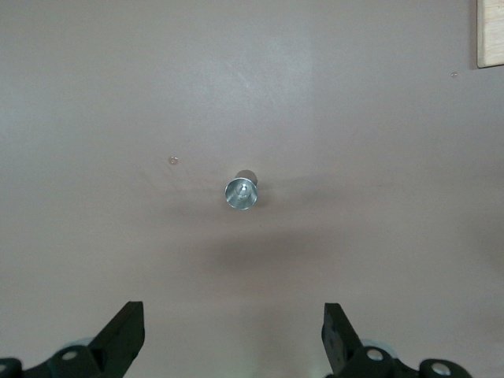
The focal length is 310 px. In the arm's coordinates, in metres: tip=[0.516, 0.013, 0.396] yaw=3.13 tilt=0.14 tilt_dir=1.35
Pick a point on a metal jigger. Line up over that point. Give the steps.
Metal jigger: pixel (241, 192)
Where the gripper would land: (253, 190)
Gap right in the picture: about -0.018 m
Gap up in the picture: about -0.003 m
Picture right, in the arm's axes = (cos(yaw), sin(yaw)) = (cos(3.13), sin(3.13)) = (-1.000, 0.012)
Picture up, in the arm's axes = (-sin(yaw), cos(yaw)) = (-0.012, -1.000)
Move = gap right * picture right + gap up * picture up = -0.018 * (-1.000, 0.012) + (-0.003) * (-0.012, -1.000) = (0.018, 0.003) m
New position = tip + move = (0.516, 0.013) + (0.018, 0.003) = (0.534, 0.016) m
Distance to move = sqrt(0.018^2 + 0.003^2) = 0.018 m
Lined up to begin with (within 0.02 m)? 0.018 < 0.02, so yes
